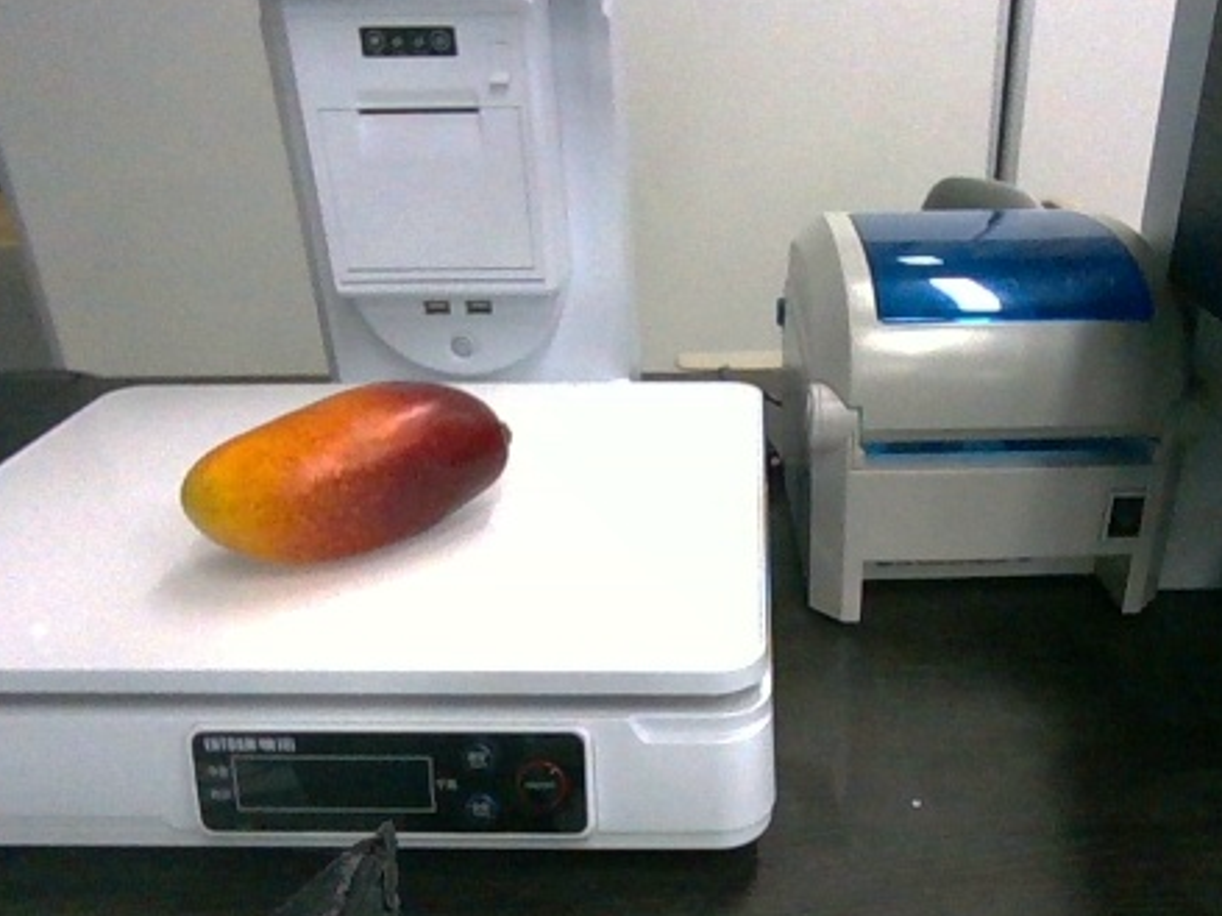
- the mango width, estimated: 5.8 cm
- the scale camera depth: 42.6 cm
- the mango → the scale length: 7.2 cm
